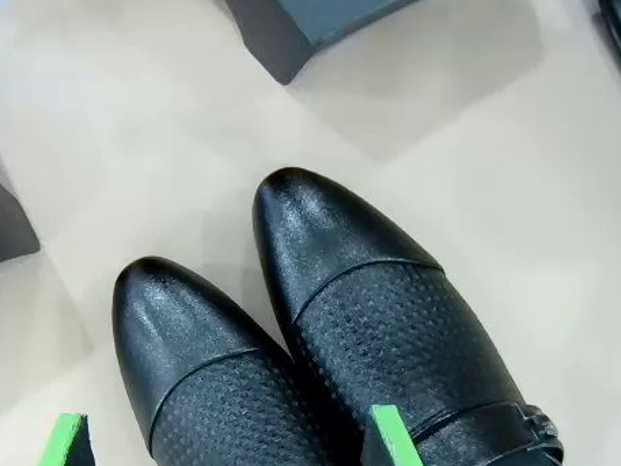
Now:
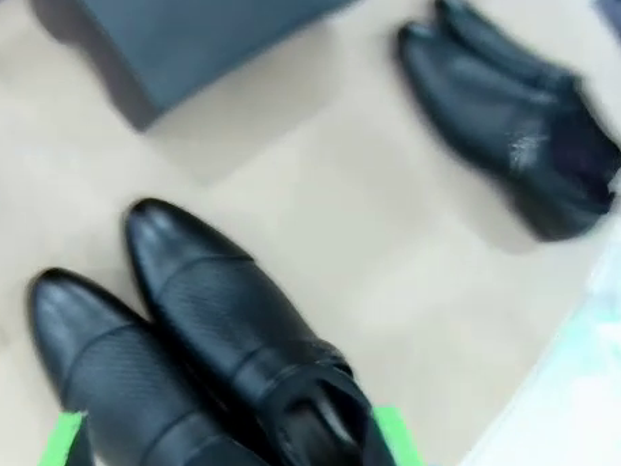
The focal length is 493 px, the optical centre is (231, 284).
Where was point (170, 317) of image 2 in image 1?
[313, 348]
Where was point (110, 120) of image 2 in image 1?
[248, 68]
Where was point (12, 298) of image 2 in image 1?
[103, 293]
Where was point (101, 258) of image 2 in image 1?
[224, 250]
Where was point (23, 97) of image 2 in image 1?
[136, 38]
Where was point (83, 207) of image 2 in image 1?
[206, 179]
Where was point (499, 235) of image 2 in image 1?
out of view
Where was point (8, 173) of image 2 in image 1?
[111, 131]
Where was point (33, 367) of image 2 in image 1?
[121, 386]
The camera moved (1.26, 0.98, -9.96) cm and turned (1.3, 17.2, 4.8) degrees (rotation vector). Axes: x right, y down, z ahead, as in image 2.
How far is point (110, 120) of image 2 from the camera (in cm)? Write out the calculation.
Same point in image 1: (248, 68)
Lens distortion: too large to triangulate
Depth by eye ≈ 36.5 cm
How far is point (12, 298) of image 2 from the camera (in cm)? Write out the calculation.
Same point in image 1: (103, 293)
Lens distortion: too large to triangulate
Depth by eye ≈ 33.3 cm
